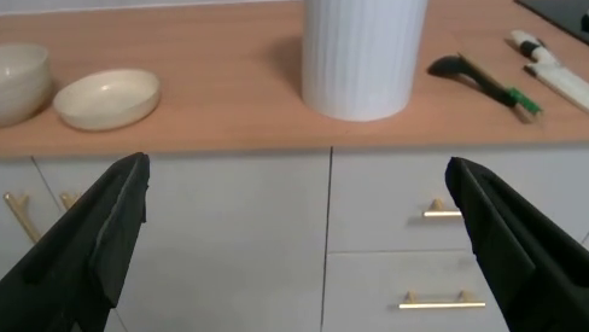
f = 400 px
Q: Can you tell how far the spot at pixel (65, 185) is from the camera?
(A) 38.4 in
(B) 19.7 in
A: B
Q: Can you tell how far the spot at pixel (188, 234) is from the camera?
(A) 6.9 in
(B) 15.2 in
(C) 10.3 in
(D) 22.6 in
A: D
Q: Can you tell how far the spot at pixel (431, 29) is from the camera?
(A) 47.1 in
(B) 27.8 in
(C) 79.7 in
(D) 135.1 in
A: B
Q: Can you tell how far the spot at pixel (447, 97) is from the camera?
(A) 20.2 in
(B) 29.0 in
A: A
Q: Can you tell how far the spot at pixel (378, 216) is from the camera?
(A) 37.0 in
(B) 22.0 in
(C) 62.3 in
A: B
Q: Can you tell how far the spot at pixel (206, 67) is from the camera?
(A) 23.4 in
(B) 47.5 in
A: A
